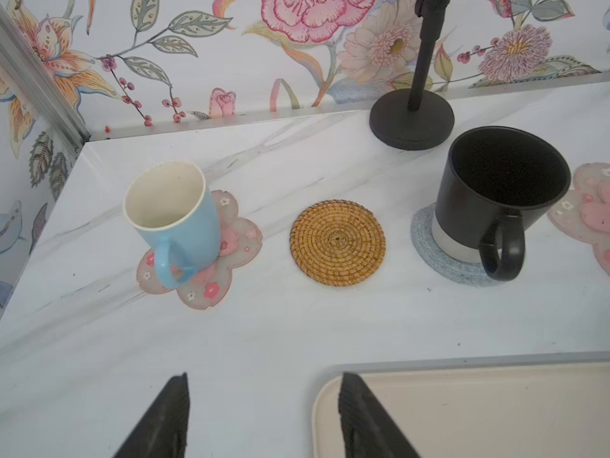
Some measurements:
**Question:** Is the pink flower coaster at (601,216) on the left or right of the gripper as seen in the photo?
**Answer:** right

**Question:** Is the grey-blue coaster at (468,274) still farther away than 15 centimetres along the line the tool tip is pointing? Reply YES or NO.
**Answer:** YES

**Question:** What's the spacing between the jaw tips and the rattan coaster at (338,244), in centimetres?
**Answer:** 28.7 centimetres

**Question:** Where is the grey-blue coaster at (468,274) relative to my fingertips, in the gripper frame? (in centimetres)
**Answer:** 21.0 centimetres right, 11.2 centimetres down, 20.1 centimetres forward

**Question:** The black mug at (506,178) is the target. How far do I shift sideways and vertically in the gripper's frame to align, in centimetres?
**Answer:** 23.7 centimetres right, 2.5 centimetres down

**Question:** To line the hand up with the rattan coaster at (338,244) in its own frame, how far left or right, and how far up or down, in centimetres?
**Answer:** 8.8 centimetres right, 10.8 centimetres down

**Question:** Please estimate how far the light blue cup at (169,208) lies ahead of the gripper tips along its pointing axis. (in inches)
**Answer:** 10.6 inches

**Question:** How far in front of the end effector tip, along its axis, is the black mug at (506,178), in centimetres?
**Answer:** 22.6 centimetres

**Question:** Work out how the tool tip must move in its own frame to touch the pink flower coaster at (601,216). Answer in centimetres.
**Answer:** 36.4 centimetres right, 7.1 centimetres down, 23.9 centimetres forward

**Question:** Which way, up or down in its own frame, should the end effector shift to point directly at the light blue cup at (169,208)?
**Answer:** down

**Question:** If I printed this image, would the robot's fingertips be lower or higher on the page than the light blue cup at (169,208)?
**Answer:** lower

